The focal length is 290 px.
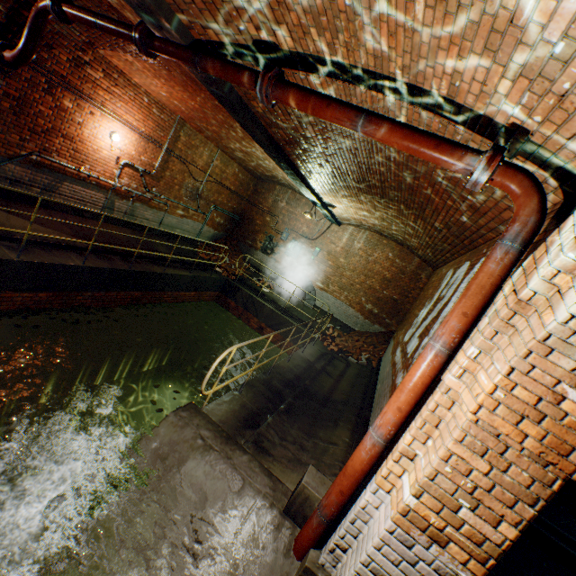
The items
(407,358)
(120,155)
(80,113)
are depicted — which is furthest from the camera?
(120,155)

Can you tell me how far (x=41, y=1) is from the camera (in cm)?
442

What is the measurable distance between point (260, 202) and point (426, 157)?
12.5 meters

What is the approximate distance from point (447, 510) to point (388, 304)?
10.6 m

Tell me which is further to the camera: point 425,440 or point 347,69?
point 347,69

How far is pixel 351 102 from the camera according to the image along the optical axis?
12.0 ft

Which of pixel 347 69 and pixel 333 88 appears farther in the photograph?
pixel 333 88

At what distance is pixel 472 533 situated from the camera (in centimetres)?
208

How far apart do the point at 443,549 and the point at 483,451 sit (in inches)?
32.2

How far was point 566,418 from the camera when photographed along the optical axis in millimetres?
1850

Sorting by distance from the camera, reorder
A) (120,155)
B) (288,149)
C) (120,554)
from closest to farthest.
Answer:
1. (120,554)
2. (288,149)
3. (120,155)

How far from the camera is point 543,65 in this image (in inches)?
71.7

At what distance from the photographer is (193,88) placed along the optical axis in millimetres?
6688

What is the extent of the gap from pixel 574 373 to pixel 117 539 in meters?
3.73

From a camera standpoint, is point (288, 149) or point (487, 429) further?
point (288, 149)

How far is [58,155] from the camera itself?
23.4ft

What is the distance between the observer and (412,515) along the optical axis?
2.22m

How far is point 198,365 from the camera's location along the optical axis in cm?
1286

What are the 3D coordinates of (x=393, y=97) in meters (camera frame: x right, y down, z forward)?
(1.15, -2.07, 3.13)

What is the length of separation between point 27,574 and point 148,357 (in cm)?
903

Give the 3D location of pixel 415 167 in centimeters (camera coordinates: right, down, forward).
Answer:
(196, -185, 443)

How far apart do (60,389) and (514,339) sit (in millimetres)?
10366

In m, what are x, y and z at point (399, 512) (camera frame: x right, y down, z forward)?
(0.87, 1.76, 2.25)
